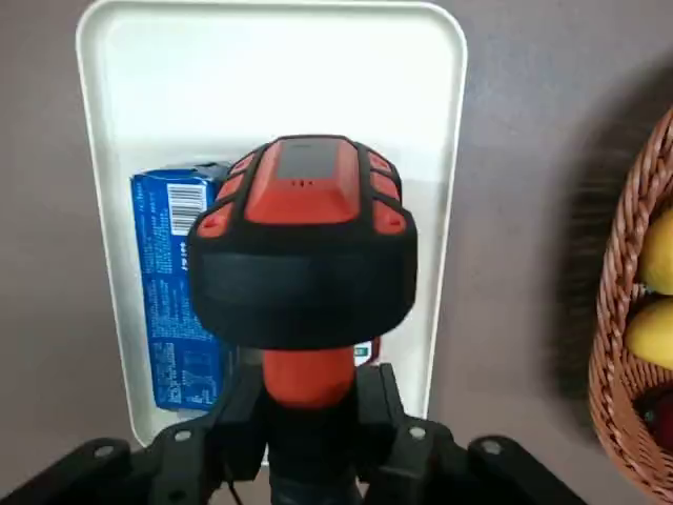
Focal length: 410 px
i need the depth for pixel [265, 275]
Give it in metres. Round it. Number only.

0.09

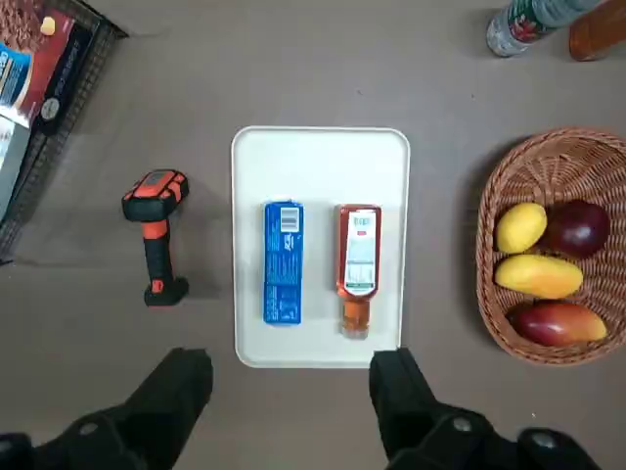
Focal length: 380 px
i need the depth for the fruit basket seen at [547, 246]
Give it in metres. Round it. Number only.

0.57

